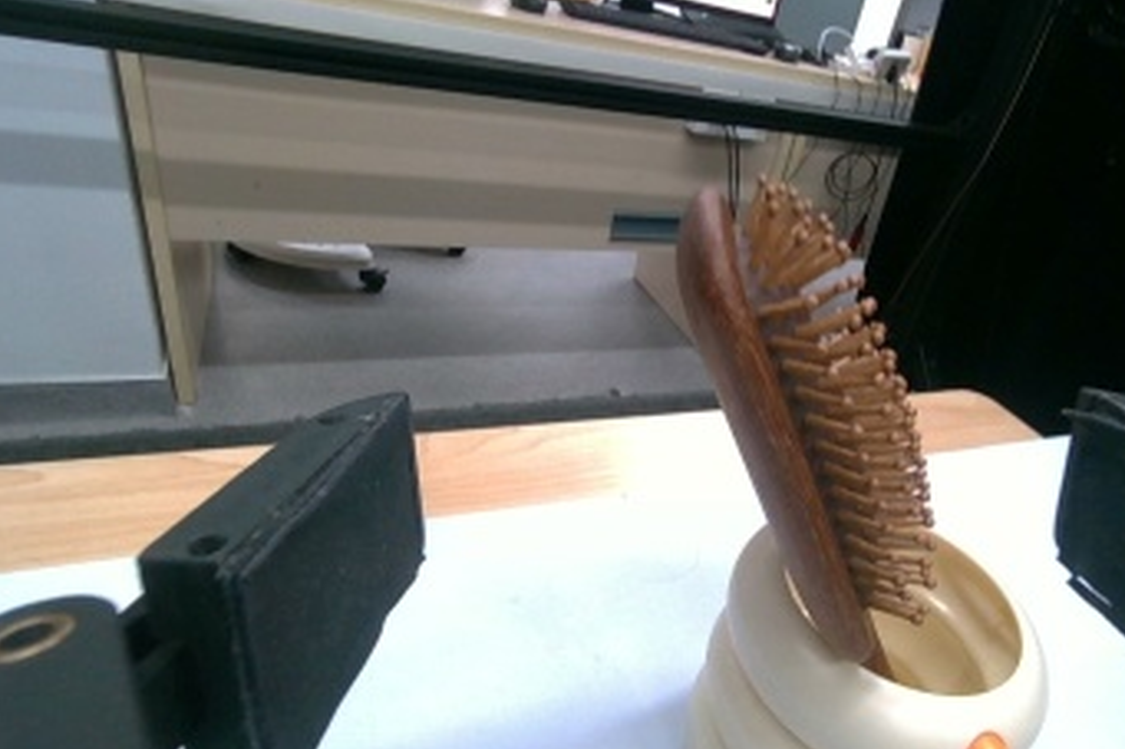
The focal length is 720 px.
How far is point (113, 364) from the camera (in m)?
1.224
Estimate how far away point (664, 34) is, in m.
1.432
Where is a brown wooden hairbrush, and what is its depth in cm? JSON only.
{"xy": [790, 331], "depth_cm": 15.0}
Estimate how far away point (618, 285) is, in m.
2.121
